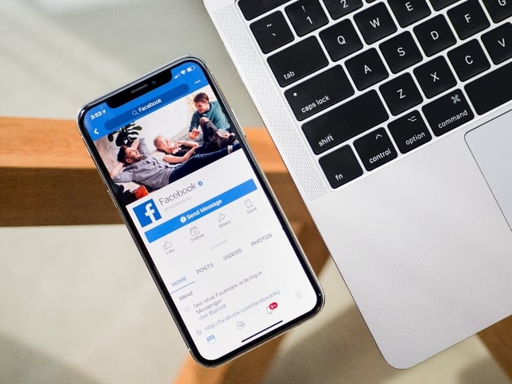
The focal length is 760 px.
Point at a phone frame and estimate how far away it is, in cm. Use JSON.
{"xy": [134, 232], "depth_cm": 39.4}
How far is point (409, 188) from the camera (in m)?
0.378
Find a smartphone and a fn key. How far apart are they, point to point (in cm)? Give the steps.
Smartphone: at (200, 211), depth ~ 39.4 cm
Fn key: at (340, 166), depth ~ 37.6 cm
Difference in the image plane ~ 7.6 cm
Depth difference = 39.4 - 37.6 = 1.8 cm
Straight-line distance = sqrt(difference in the image plane**2 + depth difference**2) = sqrt(7.6**2 + 1.8**2) = 7.8 cm
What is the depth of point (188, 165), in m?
0.392
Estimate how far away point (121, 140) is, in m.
0.392
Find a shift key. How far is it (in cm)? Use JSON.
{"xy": [344, 122], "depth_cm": 37.5}
